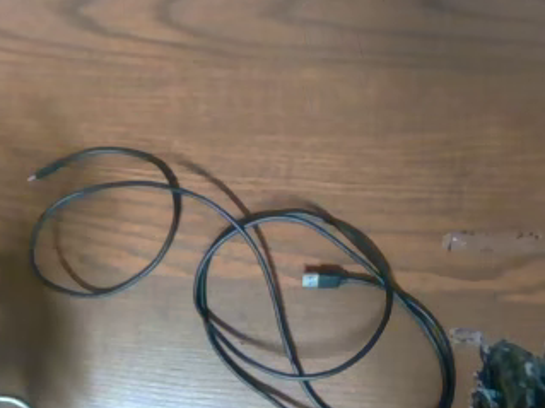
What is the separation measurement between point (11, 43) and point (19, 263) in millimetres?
215

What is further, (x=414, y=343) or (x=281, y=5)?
(x=281, y=5)

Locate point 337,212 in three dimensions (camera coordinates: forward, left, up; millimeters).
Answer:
(481, -52, -7)

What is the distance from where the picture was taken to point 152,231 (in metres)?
0.478

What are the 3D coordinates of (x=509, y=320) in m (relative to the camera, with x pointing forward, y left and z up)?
(0.468, -0.183, -0.091)

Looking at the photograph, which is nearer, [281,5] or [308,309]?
[308,309]

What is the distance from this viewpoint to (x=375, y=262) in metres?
0.475

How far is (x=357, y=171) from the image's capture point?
487mm

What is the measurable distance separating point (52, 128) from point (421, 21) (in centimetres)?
34.5

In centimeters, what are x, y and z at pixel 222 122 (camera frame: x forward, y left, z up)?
(49.4, 4.6, 7.3)

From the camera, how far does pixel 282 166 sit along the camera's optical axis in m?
0.488

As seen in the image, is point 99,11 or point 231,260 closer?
point 231,260

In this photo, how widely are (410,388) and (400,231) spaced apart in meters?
0.125

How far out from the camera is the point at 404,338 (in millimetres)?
465

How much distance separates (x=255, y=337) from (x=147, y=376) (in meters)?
0.097

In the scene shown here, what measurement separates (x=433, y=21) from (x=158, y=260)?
0.318 m

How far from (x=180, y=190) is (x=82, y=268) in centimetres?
11.1

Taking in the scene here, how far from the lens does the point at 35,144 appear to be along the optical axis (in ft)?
1.610

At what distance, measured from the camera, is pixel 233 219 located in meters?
0.475

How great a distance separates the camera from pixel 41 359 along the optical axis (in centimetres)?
46.0

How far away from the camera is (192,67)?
0.502m
